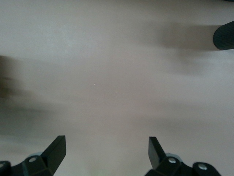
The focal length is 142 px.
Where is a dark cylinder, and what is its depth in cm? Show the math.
Pixel: (223, 36)
Edges: (223, 25), (223, 49)
Apparent size = 49 - 25 = 24 px
True size ≈ 8.9 cm
Depth = focal length * true size / apparent size = 142 * 8.9 / 24 = 52.7 cm
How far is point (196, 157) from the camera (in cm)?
64.4
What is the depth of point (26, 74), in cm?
60.2
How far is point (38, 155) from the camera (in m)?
0.117
